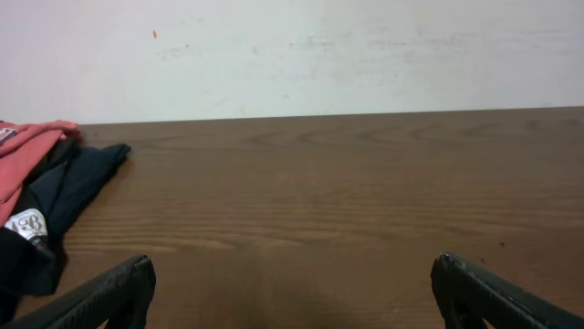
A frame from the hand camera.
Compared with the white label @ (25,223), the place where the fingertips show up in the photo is lower.
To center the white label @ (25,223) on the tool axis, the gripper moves 0.28 metres to the left and 0.11 metres down.
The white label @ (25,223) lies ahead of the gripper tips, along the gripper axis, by 0.17 metres.
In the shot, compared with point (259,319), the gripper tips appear higher.
